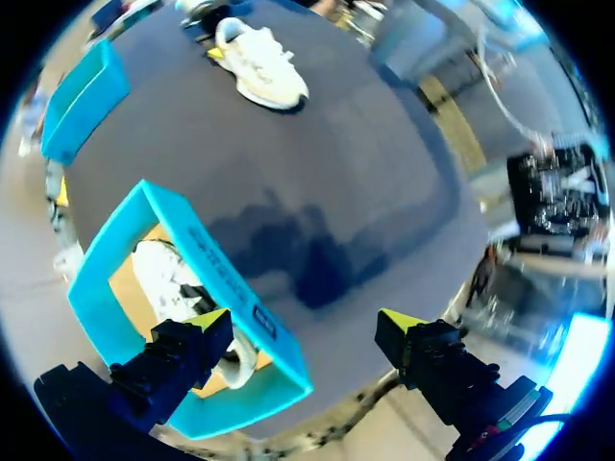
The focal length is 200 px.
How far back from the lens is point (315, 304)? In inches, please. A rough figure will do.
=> Looks like 15 inches.
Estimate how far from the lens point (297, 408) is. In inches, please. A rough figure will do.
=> Its depth is about 14 inches.
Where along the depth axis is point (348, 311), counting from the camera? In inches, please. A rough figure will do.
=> Maybe 15 inches.
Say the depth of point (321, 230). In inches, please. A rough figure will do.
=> 15 inches.
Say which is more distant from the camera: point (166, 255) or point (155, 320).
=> The farther one is point (155, 320).
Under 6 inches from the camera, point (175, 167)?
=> no
